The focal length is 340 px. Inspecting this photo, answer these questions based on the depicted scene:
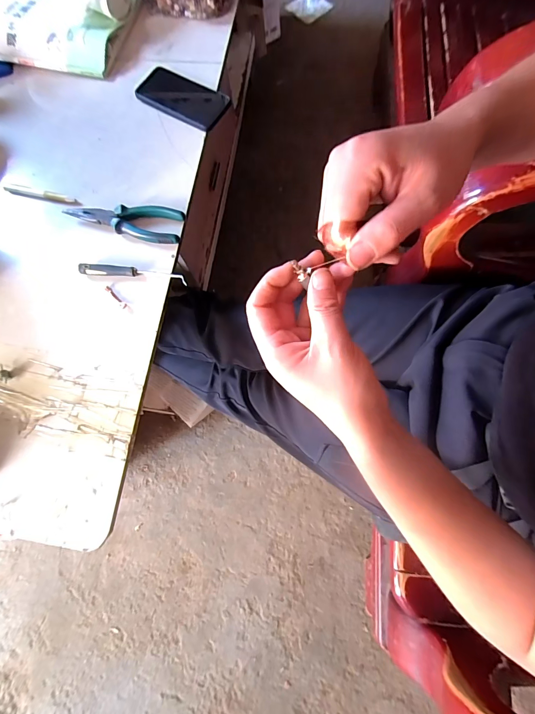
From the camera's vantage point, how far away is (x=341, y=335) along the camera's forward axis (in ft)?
0.741

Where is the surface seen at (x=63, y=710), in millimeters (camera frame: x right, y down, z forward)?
(-431, 747, 709)

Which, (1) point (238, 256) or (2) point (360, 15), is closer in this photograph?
(1) point (238, 256)

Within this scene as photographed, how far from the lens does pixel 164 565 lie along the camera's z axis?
0.789m

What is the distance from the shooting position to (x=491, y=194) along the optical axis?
39.8 cm

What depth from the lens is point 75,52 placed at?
567 mm

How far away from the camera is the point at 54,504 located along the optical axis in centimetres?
41.6

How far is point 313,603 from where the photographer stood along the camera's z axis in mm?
761

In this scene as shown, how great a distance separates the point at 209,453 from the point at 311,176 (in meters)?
0.905

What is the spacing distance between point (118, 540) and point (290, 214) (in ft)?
3.236

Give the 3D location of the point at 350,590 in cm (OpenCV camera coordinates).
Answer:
(18.9, 53.0, 76.3)

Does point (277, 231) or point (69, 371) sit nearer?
point (69, 371)

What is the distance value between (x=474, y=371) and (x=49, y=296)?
564 millimetres

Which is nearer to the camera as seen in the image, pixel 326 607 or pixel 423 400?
pixel 423 400

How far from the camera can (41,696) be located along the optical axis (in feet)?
2.350

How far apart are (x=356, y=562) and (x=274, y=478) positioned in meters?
0.260

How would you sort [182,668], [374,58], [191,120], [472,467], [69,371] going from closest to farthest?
[472,467] → [69,371] → [191,120] → [182,668] → [374,58]

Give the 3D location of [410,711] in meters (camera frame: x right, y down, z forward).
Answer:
(0.294, 0.729, 0.691)

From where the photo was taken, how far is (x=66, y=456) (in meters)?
0.431

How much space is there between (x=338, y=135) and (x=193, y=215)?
25.21 inches

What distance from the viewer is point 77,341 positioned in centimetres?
47.1

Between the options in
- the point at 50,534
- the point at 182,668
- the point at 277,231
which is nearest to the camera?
the point at 50,534

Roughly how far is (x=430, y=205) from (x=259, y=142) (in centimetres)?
104.7
